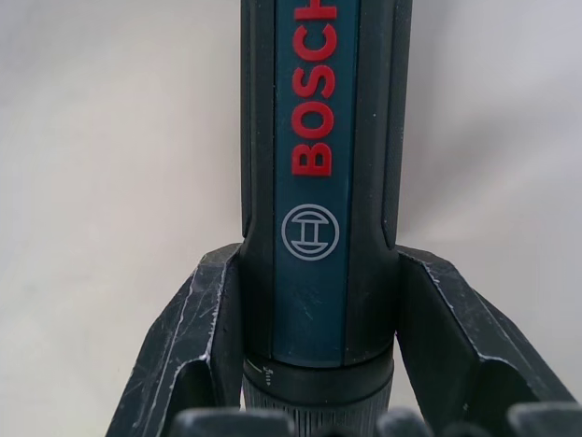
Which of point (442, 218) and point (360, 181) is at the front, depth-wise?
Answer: point (360, 181)
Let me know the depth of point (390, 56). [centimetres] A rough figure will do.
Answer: approximately 7 centimetres
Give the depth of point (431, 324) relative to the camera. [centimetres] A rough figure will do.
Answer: approximately 7 centimetres
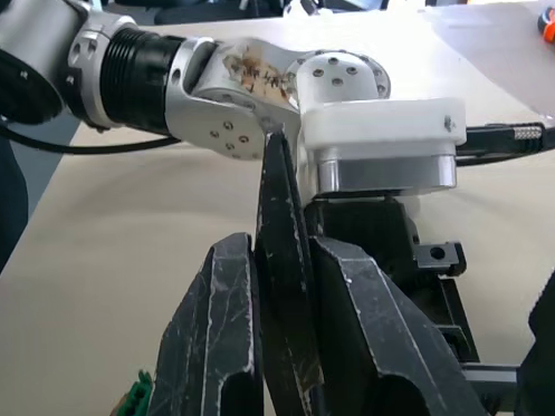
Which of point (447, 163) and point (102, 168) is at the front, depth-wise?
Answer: point (447, 163)
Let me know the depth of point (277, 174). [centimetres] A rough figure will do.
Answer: approximately 9 centimetres
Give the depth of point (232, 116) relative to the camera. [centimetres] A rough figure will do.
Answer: approximately 23 centimetres
